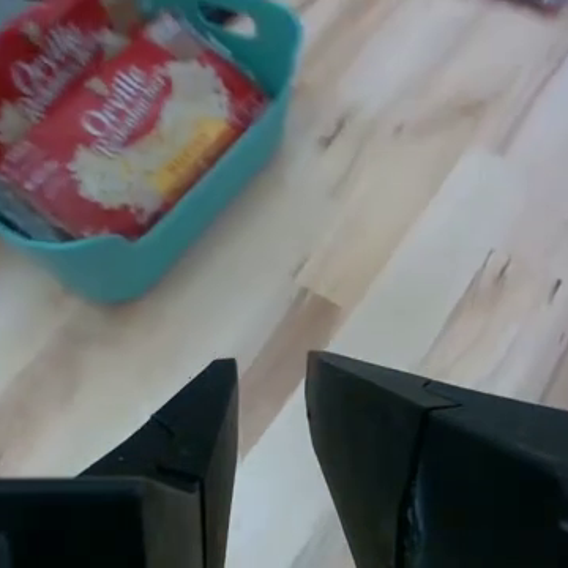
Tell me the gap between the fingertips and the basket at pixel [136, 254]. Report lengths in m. About 0.161 m.
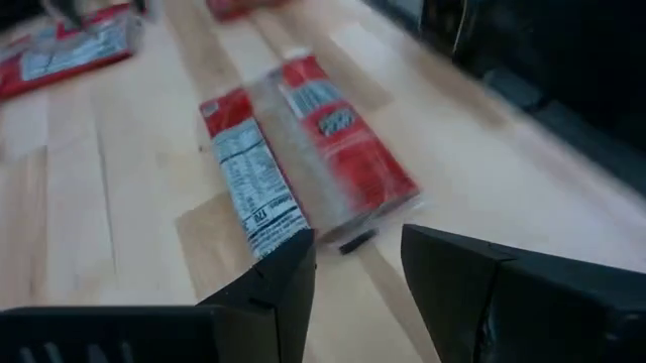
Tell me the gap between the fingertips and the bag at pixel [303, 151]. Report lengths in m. About 0.113 m.
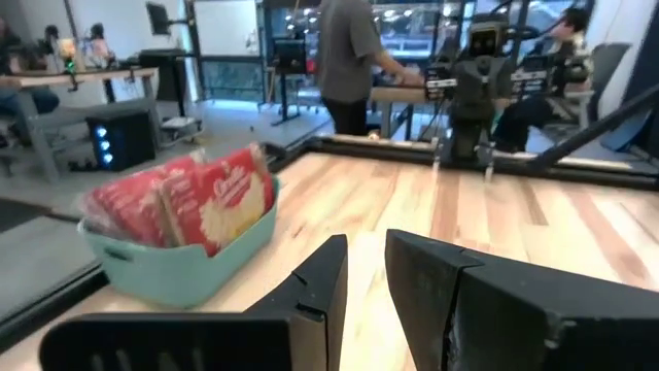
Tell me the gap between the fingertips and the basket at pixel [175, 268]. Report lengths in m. About 0.248 m.
